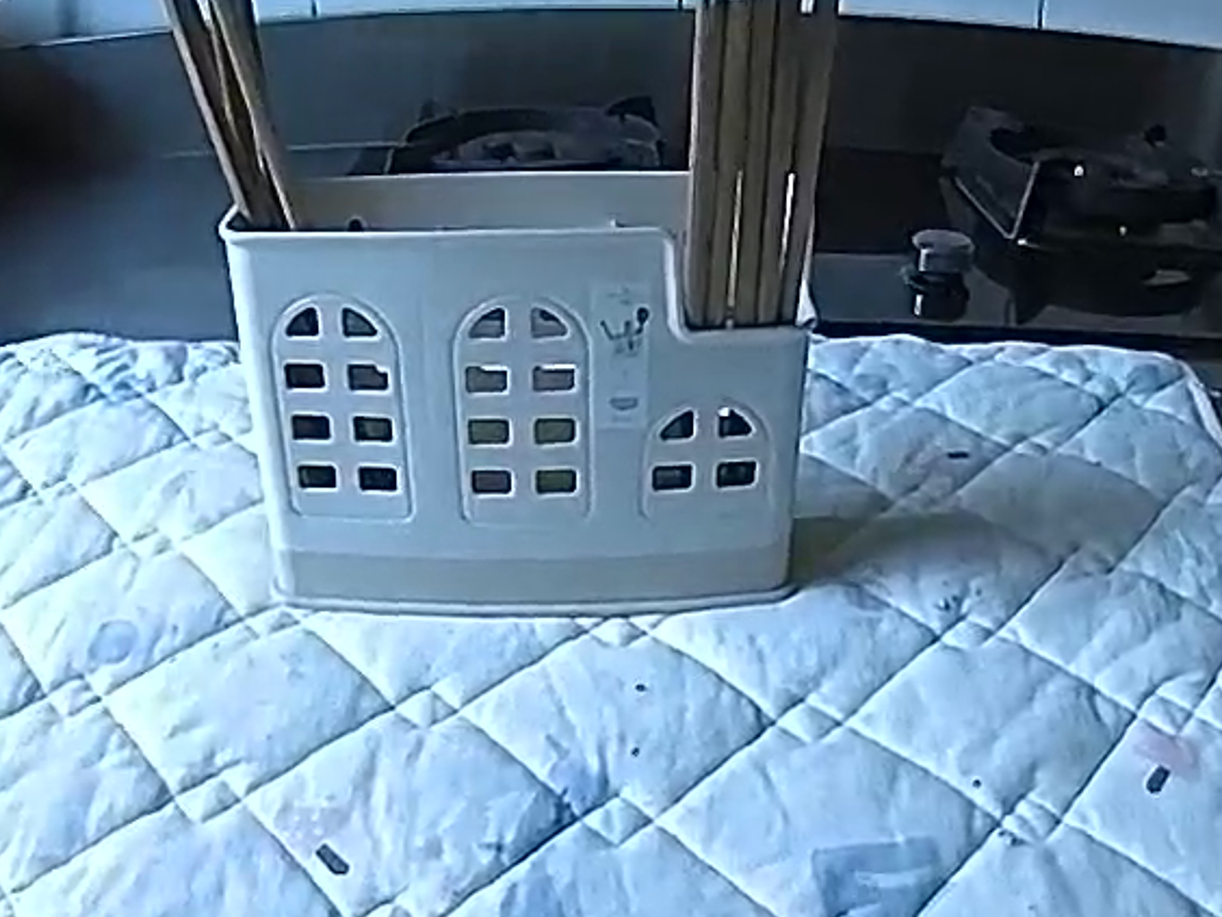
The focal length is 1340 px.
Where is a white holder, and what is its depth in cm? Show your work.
Pixel: (490, 417)
Endpoints: (252, 392), (802, 392)
Apparent size = 802 - 252 = 550 px
Real size ≈ 18.7 cm
Depth = focal length × real size / apparent size = 1340 × 18.7 / 550 = 45.6 cm
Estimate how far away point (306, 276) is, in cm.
41.5
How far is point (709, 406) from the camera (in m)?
0.45
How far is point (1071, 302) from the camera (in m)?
0.82
